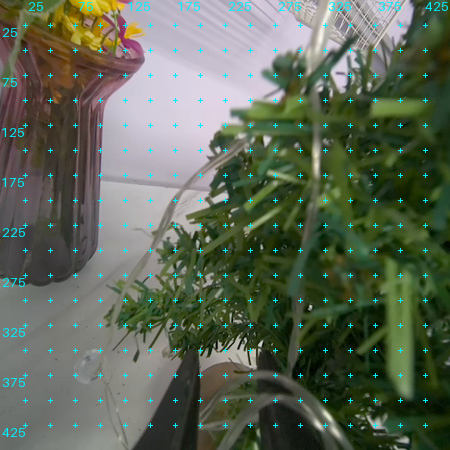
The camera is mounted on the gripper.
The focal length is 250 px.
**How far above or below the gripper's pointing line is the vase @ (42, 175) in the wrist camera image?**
up 0.030 meters

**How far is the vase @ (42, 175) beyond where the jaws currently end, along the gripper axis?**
0.124 meters

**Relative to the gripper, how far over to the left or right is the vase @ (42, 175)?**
left 0.145 meters

